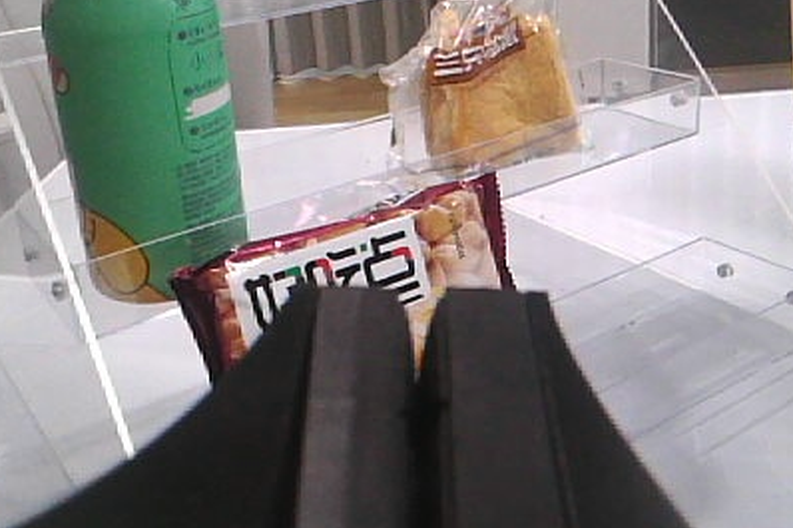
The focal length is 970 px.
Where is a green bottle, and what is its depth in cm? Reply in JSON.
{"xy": [138, 40], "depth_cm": 35.3}
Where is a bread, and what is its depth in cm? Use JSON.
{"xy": [495, 82], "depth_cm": 47.3}
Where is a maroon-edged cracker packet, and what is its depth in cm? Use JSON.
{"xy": [351, 269], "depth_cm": 37.1}
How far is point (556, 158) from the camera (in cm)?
48.7
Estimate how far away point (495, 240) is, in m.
0.413
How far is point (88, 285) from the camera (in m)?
0.381
